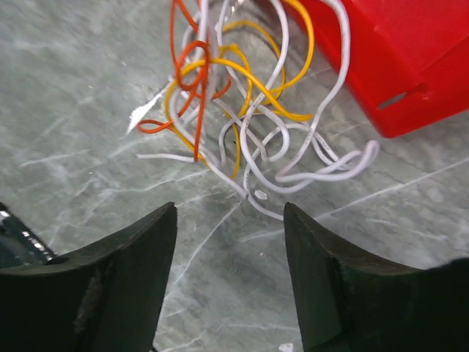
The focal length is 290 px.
Give me the fingertip distance to the red plastic three-compartment tray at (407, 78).
A) 43.3 cm B) 9.7 cm C) 20.5 cm
Answer:
B) 9.7 cm
